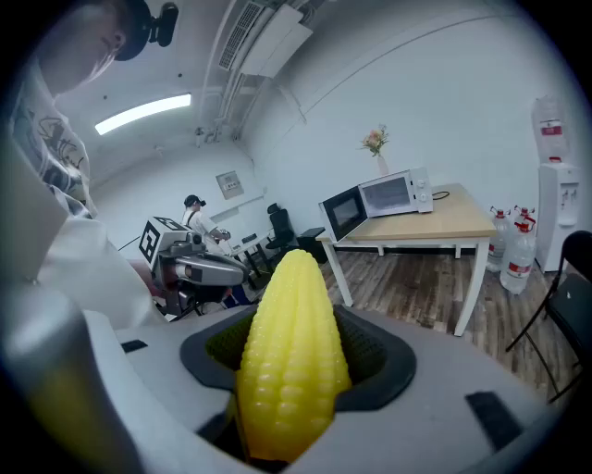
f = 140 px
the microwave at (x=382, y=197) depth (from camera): 2.6 ft
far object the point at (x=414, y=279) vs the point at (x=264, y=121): The point at (x=264, y=121)
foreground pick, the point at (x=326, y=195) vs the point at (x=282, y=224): The point at (x=326, y=195)
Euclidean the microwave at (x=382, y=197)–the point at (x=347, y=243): 1.2 ft
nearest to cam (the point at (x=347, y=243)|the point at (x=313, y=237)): The point at (x=347, y=243)
